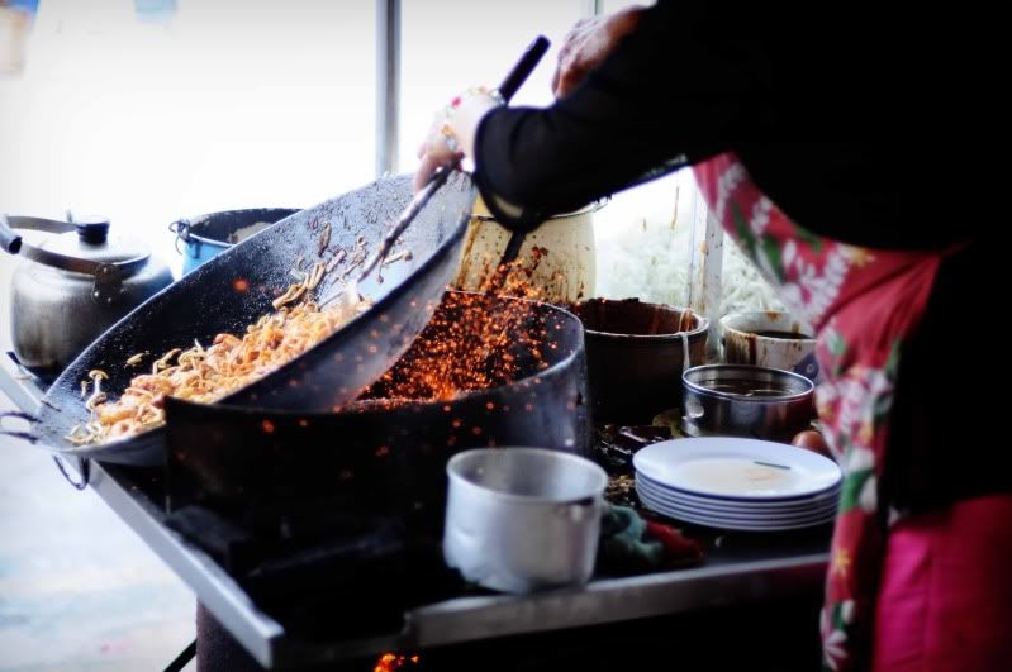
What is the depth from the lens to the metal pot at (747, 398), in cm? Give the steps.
Opposite edges: (682, 397), (814, 407)
Actual span across the view ≈ 34.3 cm
Apparent span = √((814 − 682)² + (407 − 397)²) = 132 px
Focal length ≈ 960 px
Distance = focal length × actual span ÷ apparent span = 960 × 34.3 ÷ 132 = 249.5 cm
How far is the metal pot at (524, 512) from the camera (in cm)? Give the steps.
Opposite edges: (444, 520), (601, 520)
Actual span across the view ≈ 25.0 cm
Apparent span = 601 − 444 = 157 px
Distance = focal length × actual span ÷ apparent span = 960 × 25.0 ÷ 157 = 152.9 cm
